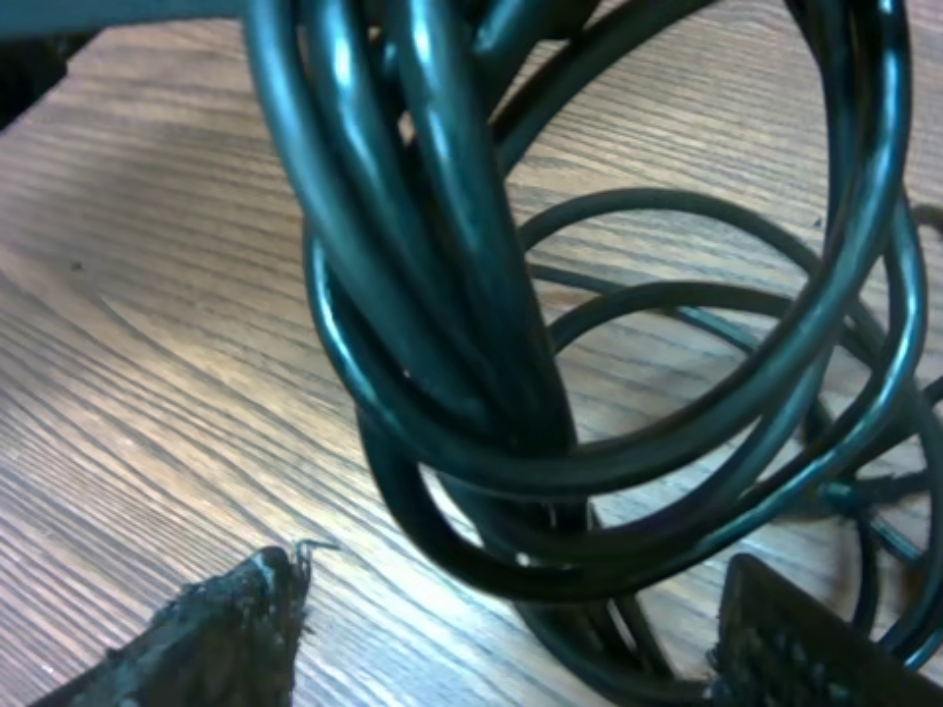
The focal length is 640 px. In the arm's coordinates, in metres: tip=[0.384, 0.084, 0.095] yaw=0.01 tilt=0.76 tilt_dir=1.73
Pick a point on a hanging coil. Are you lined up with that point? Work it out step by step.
Hanging coil: at (466, 295)
Going straight down, the gripper lands at: (517, 583)
Offset right in the image ≈ 0.001 m
Offset up in the image ≈ 0.028 m
Image right, in the arm's axes = (cos(yaw), sin(yaw)) = (cos(0.01), sin(0.01)) = (1.000, 0.010)
Image up, in the arm's axes = (-sin(yaw), cos(yaw)) = (-0.010, 1.000)
Move = offset right × image right + offset up × image up = 0.001 × (1.000, 0.010) + 0.028 × (-0.010, 1.000) = (0.001, 0.028) m
Target = tip + move = (0.384, 0.084) + (0.001, 0.028) = (0.385, 0.112) m
Length of the move = √(0.001² + 0.028²) = 0.028 m
Lined up (within 0.02 m)? 0.028 ≥ 0.02, so no
